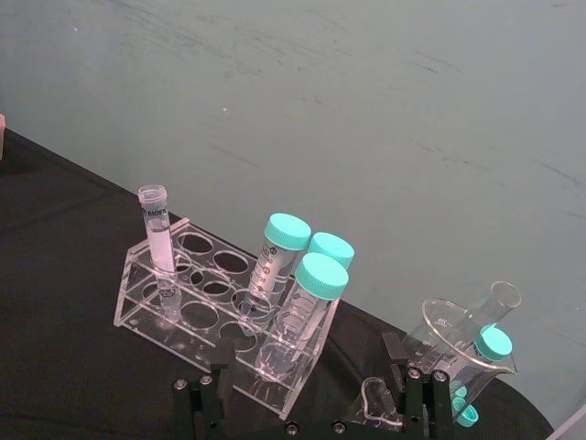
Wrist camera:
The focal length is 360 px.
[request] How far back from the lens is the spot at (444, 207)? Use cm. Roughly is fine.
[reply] about 71 cm
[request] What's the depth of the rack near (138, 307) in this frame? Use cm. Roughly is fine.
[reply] about 31 cm
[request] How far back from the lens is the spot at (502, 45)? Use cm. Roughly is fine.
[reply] about 59 cm
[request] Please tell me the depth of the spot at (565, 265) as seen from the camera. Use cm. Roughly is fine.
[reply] about 69 cm
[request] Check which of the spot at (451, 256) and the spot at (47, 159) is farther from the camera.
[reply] the spot at (451, 256)
